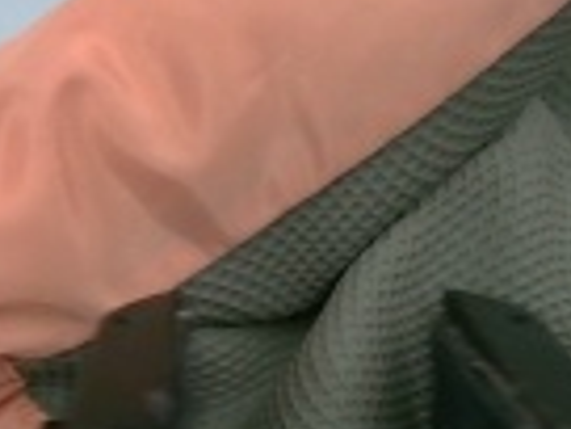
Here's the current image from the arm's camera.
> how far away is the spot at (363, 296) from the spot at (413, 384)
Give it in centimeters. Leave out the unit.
1.3
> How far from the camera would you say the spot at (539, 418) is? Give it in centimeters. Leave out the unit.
7.6
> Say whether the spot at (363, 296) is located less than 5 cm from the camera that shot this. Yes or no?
No.
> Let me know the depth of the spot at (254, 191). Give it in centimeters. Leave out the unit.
12.3
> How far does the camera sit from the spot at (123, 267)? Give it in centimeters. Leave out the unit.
12.2
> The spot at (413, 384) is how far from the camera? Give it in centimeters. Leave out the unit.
11.0
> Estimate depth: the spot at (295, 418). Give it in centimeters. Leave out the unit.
10.6
